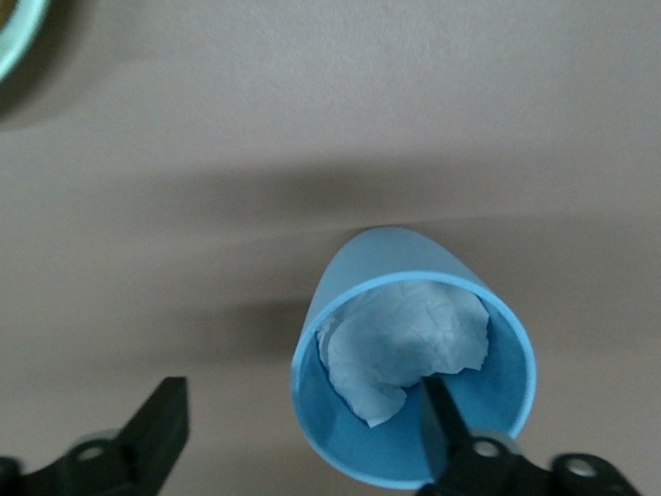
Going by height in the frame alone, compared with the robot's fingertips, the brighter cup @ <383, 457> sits lower.
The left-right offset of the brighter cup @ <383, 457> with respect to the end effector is 2.9cm to the right.
